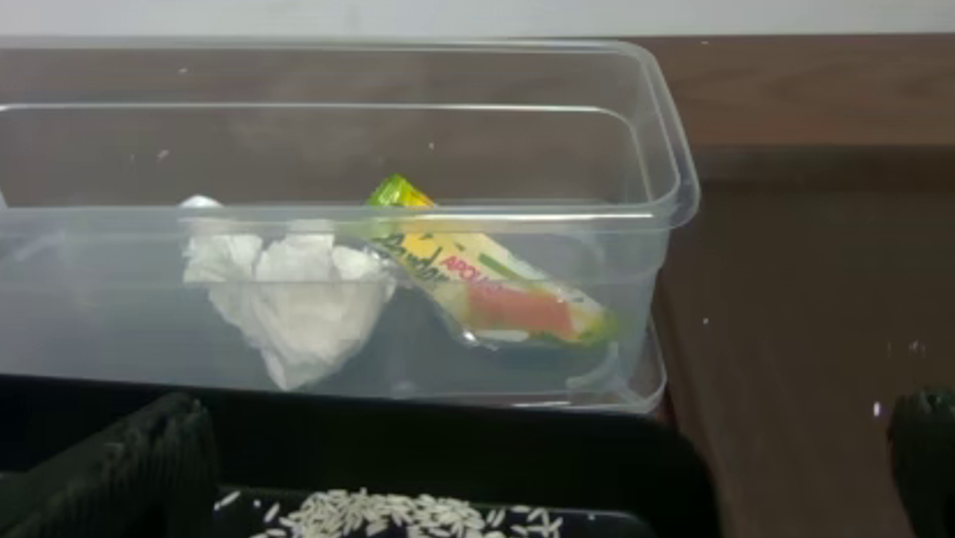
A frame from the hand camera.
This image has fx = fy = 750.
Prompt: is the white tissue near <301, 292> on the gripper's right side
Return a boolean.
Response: False

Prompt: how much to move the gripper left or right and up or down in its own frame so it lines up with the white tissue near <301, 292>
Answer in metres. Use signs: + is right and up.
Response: -0.085, -0.081

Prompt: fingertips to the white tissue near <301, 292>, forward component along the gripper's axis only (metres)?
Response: 0.142

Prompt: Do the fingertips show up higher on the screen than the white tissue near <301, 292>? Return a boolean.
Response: False

